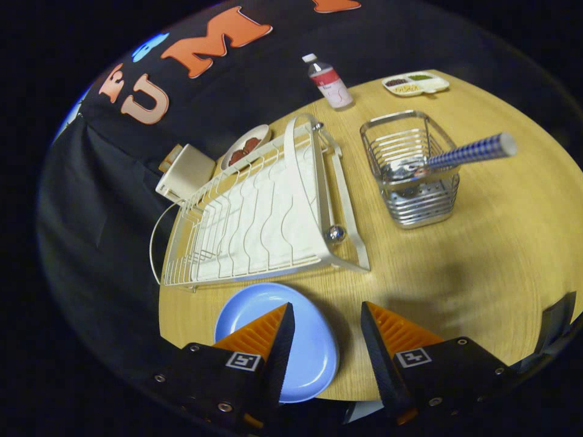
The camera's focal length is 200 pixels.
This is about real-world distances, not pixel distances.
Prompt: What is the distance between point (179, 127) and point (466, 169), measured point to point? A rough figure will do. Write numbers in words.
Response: ninety-six centimetres

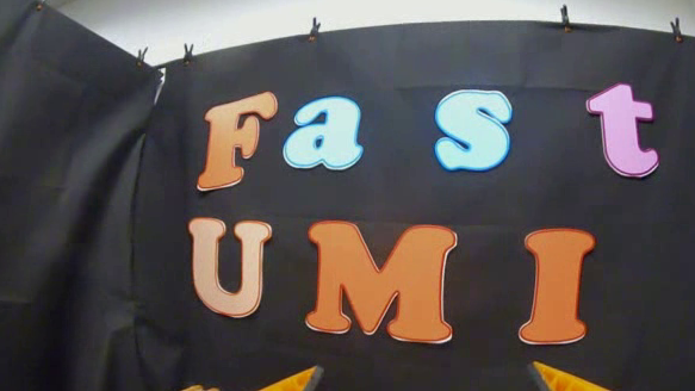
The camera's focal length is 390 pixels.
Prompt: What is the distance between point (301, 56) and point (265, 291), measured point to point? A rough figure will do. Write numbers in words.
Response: seventy-eight centimetres

